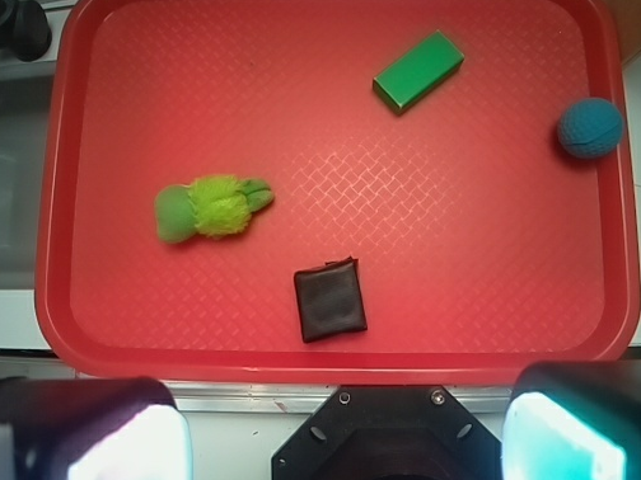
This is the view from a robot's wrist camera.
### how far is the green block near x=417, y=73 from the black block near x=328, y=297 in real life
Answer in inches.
That's roughly 6.8 inches.

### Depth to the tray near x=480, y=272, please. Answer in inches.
Looks like 11.5 inches.

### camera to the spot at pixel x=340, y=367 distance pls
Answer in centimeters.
Its depth is about 27.6 centimeters.

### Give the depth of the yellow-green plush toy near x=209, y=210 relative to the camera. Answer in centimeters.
28.7 centimeters or so.

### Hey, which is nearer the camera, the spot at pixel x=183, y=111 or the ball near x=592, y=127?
The ball near x=592, y=127 is closer to the camera.

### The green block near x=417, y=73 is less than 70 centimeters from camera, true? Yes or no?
Yes.

